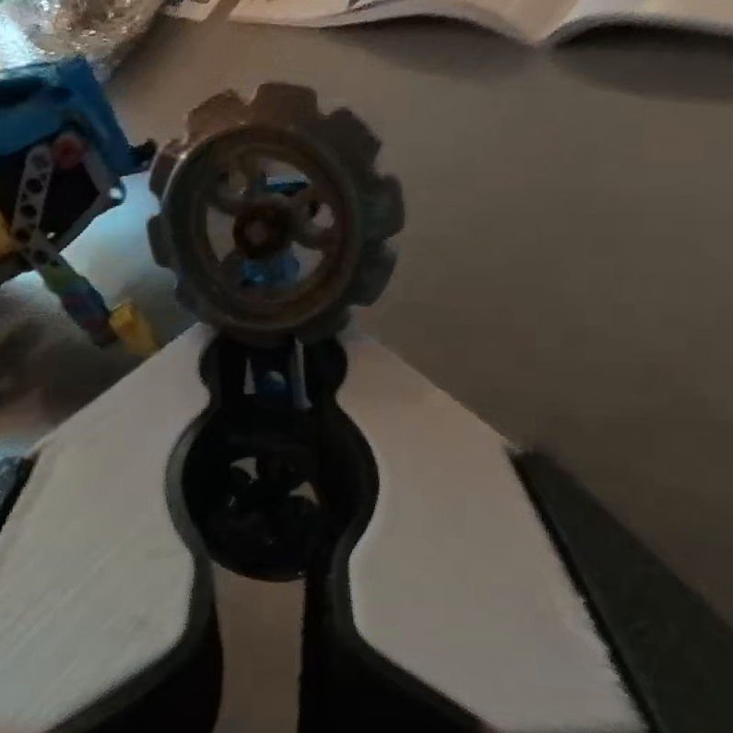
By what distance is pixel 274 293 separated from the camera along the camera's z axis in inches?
4.44

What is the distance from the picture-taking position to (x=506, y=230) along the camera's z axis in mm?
196

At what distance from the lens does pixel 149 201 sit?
31.0 centimetres

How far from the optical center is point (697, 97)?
0.183 m

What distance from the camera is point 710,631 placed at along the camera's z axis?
0.250 ft

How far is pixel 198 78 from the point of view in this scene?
1.103 ft

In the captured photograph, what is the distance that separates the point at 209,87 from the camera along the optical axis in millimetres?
328
